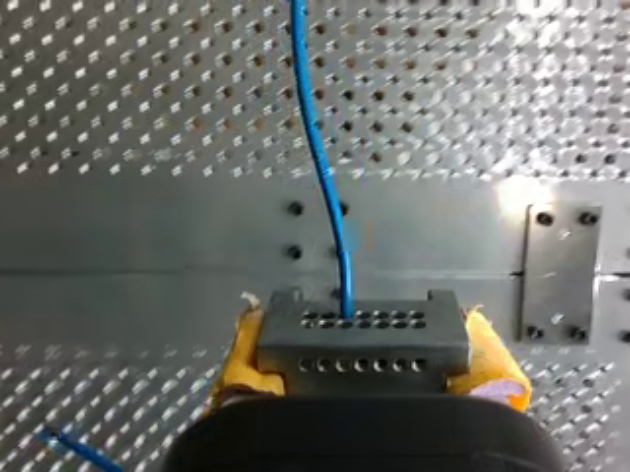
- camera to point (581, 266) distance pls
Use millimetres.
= 401
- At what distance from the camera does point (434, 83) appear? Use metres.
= 0.391
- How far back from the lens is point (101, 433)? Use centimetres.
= 42.8
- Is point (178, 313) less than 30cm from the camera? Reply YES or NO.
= NO
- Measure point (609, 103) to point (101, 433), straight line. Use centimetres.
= 41.9
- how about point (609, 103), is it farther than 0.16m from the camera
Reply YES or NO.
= YES
